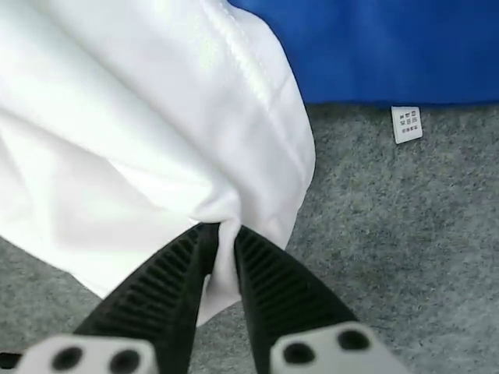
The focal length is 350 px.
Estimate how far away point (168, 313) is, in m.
0.089
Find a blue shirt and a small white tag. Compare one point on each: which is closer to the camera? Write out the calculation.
Blue shirt: pixel (390, 47), depth: about 15.2 cm
Small white tag: pixel (407, 124), depth: about 17.6 cm
Compare the depths: 15.2 < 17.6
Answer: blue shirt
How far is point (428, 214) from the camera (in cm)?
19.6
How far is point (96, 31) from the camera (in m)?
0.138
